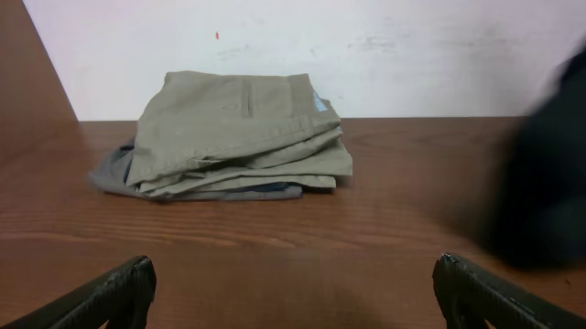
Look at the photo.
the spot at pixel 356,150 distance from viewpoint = 50 cm
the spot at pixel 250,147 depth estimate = 37 cm
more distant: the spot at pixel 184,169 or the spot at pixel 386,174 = the spot at pixel 386,174
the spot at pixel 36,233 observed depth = 36 cm
